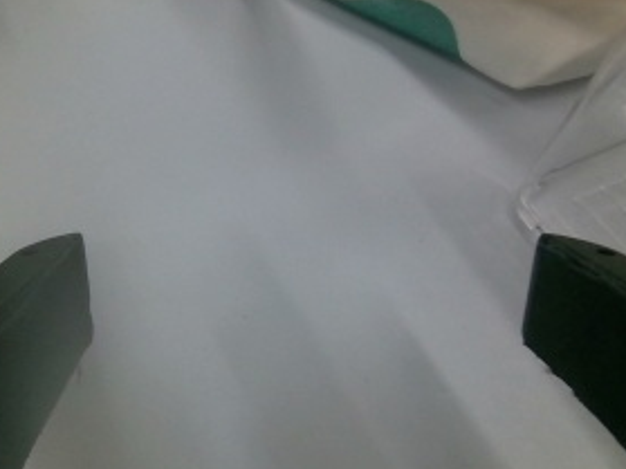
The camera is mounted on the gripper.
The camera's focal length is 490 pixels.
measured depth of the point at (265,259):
6 inches.
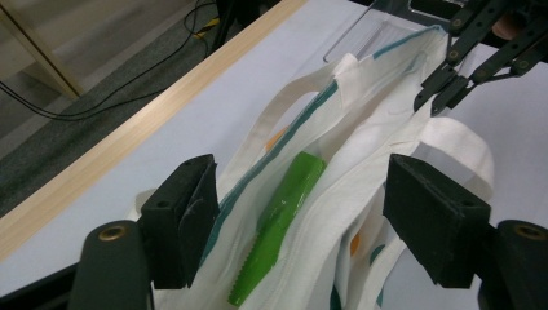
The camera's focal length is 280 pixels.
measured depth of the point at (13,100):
50 inches.
